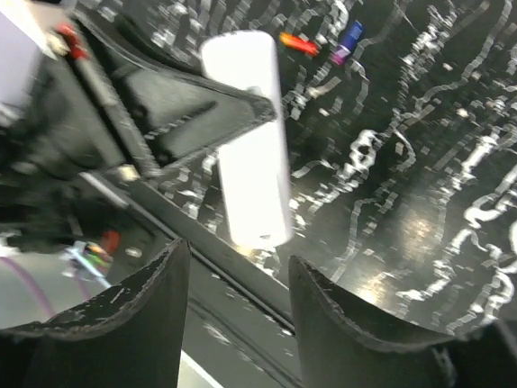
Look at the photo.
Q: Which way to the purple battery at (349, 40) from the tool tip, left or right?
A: right
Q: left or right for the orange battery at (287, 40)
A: right
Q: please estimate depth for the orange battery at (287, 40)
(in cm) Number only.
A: 40.3
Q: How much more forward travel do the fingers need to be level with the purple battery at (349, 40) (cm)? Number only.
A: 31.0
